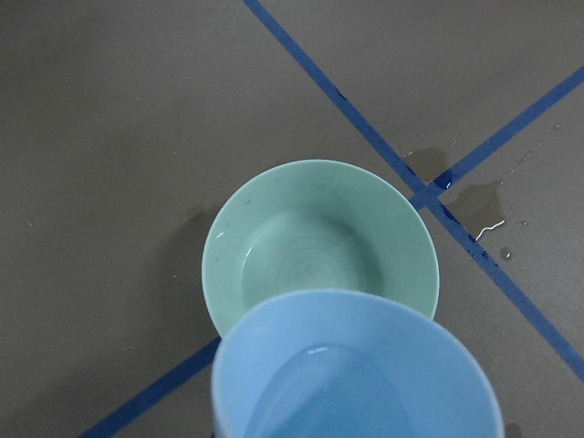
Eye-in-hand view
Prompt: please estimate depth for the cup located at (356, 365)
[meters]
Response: ~0.156 meters

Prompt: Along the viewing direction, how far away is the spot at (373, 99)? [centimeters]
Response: ~30.5 centimeters

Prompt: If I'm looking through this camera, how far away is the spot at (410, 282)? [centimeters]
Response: ~23.1 centimeters

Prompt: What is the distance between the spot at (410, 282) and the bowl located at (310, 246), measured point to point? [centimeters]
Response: ~6.3 centimeters

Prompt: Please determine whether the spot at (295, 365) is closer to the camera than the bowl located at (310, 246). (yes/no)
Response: yes

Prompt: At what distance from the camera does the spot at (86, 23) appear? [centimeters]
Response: ~31.6 centimeters

